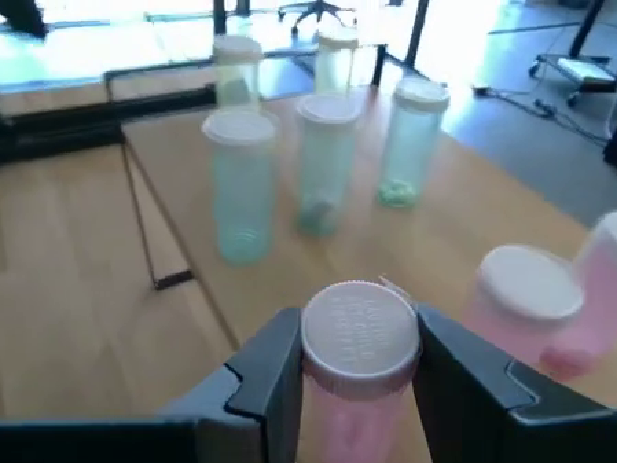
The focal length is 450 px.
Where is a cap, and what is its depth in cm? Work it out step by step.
Position in the image: (360, 342)
Opposite edges: (360, 282), (360, 399)
Apparent size = 399 - 282 = 117 px
Real size ≈ 2.7 cm
Depth = focal length * real size / apparent size = 450 * 2.7 / 117 = 10.4 cm
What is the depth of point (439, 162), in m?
0.277
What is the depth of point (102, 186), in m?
0.462
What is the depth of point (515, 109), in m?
2.703
